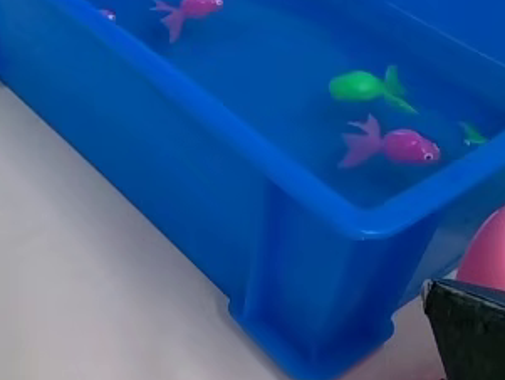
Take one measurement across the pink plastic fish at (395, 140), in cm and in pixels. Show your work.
True size ≈ 3.3 cm
Edges: (347, 142), (427, 139)
Apparent size = √((427 - 347)² + (142 - 139)²) = 80 px
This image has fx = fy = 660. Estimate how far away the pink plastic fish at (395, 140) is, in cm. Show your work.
Distance from the camera = focal length · true size / apparent size = 660 · 3.3 / 80 = 27.2 cm
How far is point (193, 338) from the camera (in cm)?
22.7
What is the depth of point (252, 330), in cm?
22.7
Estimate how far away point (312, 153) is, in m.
0.281
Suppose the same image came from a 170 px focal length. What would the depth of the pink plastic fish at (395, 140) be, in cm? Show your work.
Distance from the camera = focal length · true size / apparent size = 170 · 3.3 / 80 = 7.0 cm
